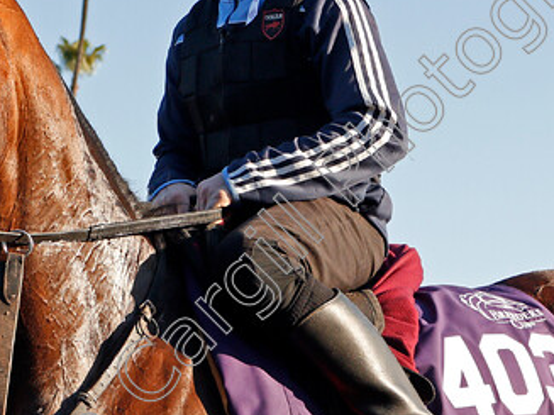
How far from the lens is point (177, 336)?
14.4ft

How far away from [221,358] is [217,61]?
114 cm

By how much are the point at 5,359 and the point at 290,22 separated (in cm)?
155

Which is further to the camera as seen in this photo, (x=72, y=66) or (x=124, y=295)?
(x=72, y=66)

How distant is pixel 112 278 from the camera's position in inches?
172

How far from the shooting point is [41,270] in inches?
164

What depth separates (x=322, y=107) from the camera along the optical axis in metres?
4.81

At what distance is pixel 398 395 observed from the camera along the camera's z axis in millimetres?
4429

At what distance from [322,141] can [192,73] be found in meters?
0.70

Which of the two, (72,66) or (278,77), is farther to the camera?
(72,66)

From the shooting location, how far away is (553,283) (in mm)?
5897

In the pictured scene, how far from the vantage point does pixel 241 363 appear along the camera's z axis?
4266 mm

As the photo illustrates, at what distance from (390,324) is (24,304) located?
4.39 ft

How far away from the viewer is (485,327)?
521 centimetres

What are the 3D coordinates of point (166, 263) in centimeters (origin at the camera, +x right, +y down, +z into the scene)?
(-37, 19, 454)

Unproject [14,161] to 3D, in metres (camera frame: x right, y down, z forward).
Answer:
(-0.82, -0.14, 4.19)

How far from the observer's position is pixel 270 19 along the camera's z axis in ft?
15.5

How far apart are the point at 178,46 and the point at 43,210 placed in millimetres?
1160

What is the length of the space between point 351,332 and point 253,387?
0.36m

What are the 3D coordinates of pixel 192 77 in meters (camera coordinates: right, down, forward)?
(-0.31, -0.47, 4.94)
